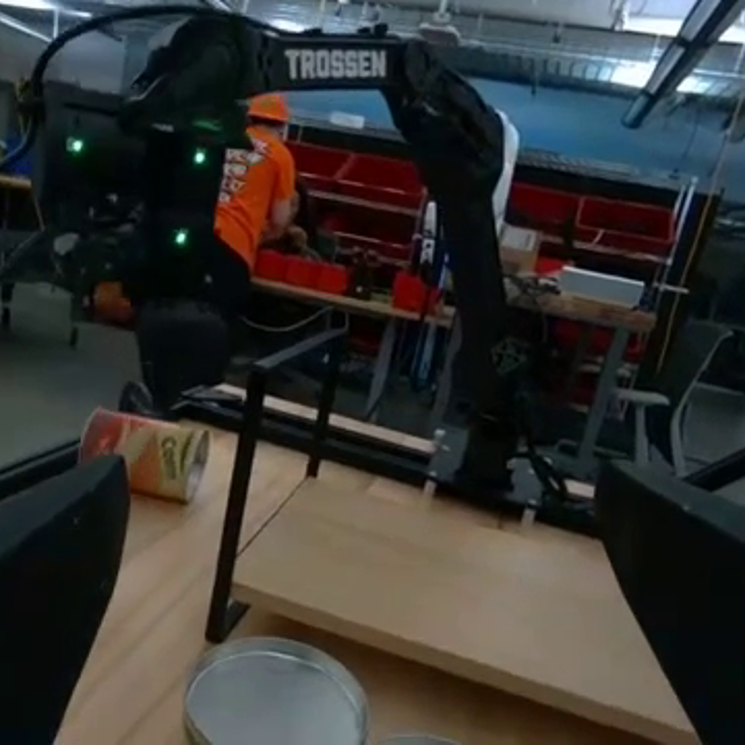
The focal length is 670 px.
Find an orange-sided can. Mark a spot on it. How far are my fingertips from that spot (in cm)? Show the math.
Where the fingertips would meet: at (379, 495), depth ≈ 11.0 cm
Orange-sided can: at (158, 445), depth ≈ 58.5 cm
Ahead = object depth - fingertip depth = 58.5 - 11.0 = 47.5 cm
Right of the fingertips ≈ -14.9 cm
Down from the fingertips ≈ 4.0 cm
Straight-line distance = sqrt(ahead^2 + right^2 + down^2) = sqrt(47.5^2 + (-14.9)^2 + 4.0^2) = 49.9 cm
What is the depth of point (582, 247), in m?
3.467
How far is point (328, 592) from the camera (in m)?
0.416
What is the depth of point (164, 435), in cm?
58.8
